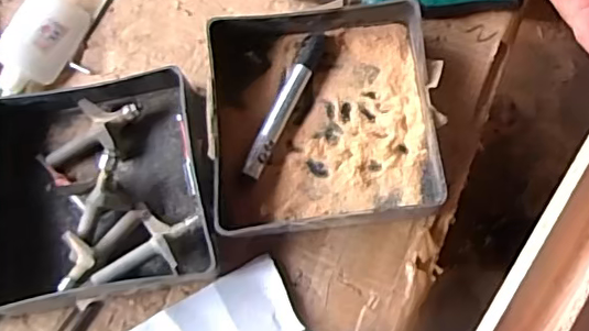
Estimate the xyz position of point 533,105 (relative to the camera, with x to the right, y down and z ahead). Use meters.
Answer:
(0.485, -0.123, 1.223)

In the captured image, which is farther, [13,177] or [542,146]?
[542,146]

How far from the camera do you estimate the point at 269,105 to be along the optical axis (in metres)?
0.499

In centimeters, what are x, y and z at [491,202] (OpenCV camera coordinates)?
(38.8, 7.4, 119.3)

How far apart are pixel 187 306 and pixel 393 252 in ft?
0.527

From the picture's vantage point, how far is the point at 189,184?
0.479 meters

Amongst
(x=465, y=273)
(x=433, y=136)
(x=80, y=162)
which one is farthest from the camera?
(x=465, y=273)

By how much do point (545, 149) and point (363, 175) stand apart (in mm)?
847

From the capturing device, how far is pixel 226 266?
473 mm

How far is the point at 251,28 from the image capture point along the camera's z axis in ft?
1.608

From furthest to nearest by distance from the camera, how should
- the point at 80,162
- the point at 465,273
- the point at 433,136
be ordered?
the point at 465,273, the point at 80,162, the point at 433,136

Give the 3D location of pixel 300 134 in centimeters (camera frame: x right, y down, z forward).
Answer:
(0.4, -2.5, 48.9)

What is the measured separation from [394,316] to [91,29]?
0.342 metres

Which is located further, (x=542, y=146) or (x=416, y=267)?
(x=542, y=146)

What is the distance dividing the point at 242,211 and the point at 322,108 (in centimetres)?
10.4

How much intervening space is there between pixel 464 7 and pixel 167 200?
0.292m

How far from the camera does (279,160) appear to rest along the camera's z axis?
1.589 feet

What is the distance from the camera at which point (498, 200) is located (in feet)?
3.909

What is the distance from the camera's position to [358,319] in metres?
0.457

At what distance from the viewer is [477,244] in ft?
3.838

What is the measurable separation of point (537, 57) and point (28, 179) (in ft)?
3.462

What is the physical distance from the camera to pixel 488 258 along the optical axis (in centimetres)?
115.0

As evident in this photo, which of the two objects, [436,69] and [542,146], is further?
[542,146]
